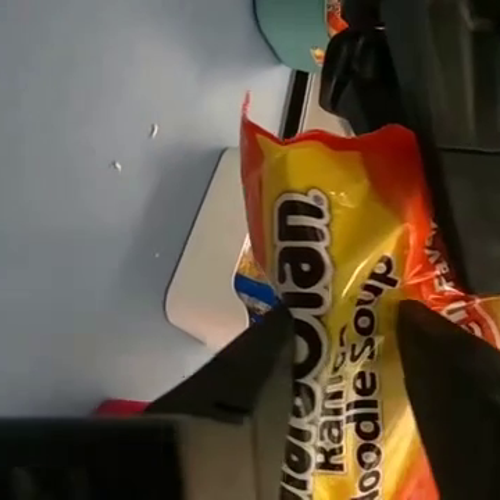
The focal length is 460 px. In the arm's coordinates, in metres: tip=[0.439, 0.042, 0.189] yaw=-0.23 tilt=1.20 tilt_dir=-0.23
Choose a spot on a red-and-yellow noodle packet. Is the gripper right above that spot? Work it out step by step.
Red-and-yellow noodle packet: at (343, 240)
Where the gripper would land: (358, 326)
Error right in the picture ~ -0.005 m
Error up in the picture ~ 0.023 m
Picture right, in the arm's axes = (cos(yaw), sin(yaw)) = (cos(-0.23), sin(-0.23)) = (0.974, -0.228)
Picture up, in the arm's axes = (-sin(yaw), cos(yaw)) = (0.228, 0.974)
Move = error right * picture right + error up * picture up = -0.005 * (0.974, -0.228) + 0.023 * (0.228, 0.974) = (0.000, 0.024) m
Goal = tip + move = (0.439, 0.042) + (0.000, 0.024) = (0.439, 0.066) m
Distance to move = sqrt(0.000**2 + 0.024**2) = 0.024 m
Lined up (within 0.02 m)? 0.024 >= 0.02, so no
